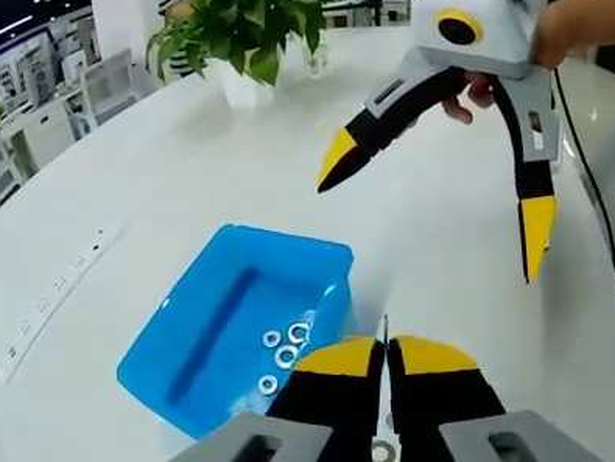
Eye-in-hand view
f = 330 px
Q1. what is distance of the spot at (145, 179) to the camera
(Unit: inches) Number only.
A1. 19.9

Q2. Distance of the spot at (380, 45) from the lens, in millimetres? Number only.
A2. 1046

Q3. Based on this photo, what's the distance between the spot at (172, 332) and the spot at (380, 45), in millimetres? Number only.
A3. 1164

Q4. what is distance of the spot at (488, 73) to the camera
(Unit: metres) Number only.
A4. 0.172

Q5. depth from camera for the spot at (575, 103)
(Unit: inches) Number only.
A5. 88.0

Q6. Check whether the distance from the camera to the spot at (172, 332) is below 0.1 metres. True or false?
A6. False.

